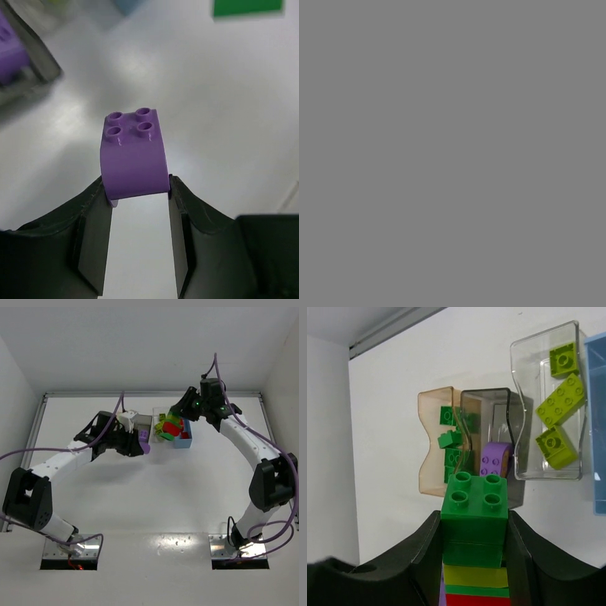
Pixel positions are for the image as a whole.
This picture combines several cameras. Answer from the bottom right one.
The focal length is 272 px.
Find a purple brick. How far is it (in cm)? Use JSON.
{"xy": [493, 458], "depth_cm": 35.3}
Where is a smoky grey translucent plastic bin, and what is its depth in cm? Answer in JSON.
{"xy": [488, 421], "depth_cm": 42.1}
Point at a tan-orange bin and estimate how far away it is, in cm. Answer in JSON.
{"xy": [434, 445], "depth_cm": 45.4}
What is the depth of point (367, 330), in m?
0.643
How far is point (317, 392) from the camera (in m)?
0.727
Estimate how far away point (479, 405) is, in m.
0.396
